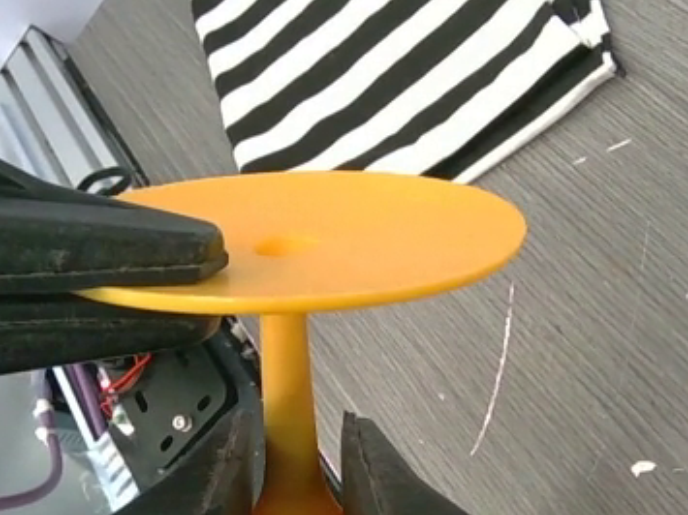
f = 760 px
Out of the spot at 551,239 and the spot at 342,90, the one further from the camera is the spot at 342,90.
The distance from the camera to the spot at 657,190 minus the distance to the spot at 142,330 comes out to 8.9 inches.
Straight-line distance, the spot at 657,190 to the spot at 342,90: 7.0 inches.
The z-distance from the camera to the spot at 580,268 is 13.2 inches.
